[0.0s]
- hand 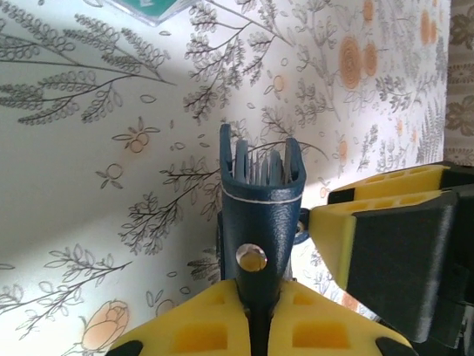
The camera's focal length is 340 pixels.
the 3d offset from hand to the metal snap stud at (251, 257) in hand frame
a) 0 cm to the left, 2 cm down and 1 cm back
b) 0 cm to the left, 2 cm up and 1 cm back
b)
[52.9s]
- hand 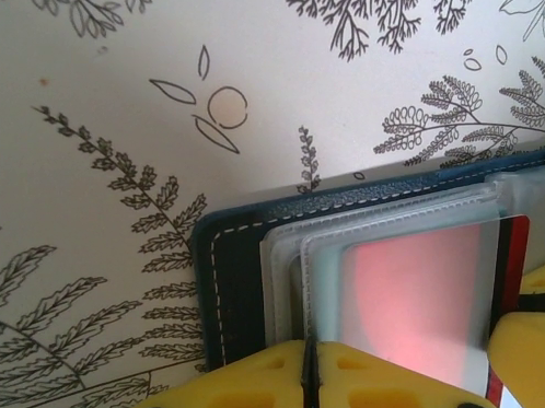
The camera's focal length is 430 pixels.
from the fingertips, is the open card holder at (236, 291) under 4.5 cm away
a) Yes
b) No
a)
